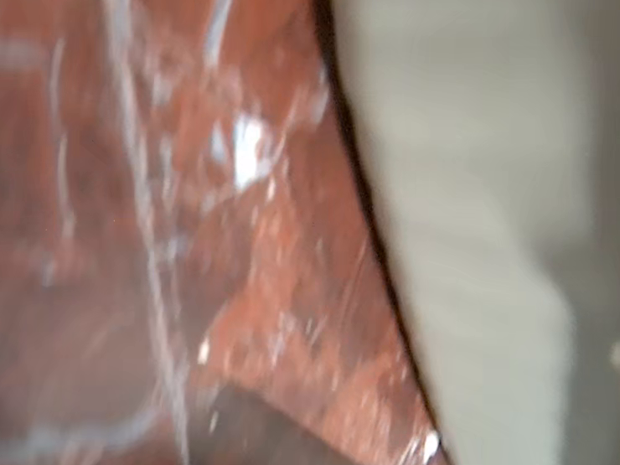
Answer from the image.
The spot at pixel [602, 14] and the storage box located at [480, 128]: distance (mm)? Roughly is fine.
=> ~20 millimeters
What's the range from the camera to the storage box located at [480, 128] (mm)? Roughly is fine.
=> ~95 millimeters
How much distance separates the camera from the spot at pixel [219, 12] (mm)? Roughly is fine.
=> ~85 millimeters
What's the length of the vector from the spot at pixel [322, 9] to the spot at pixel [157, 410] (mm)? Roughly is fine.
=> ~70 millimeters
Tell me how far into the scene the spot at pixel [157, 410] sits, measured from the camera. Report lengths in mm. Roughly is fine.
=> ~89 millimeters
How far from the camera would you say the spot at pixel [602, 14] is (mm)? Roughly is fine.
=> ~78 millimeters
